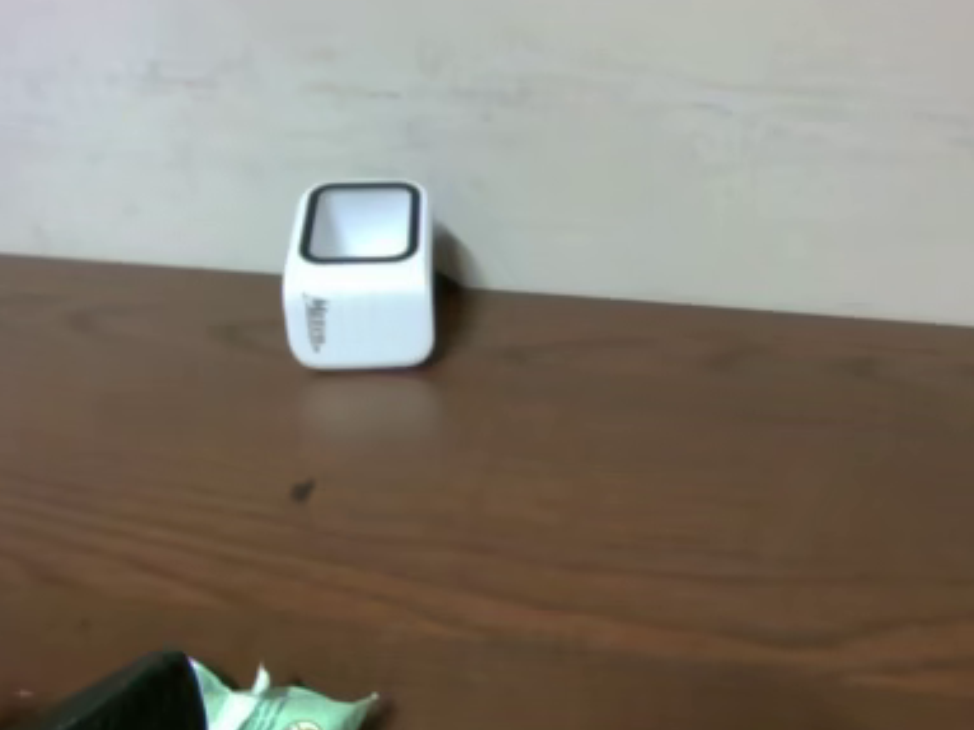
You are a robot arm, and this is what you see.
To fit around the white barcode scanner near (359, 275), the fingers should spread 9 cm.
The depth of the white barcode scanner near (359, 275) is 49 cm.
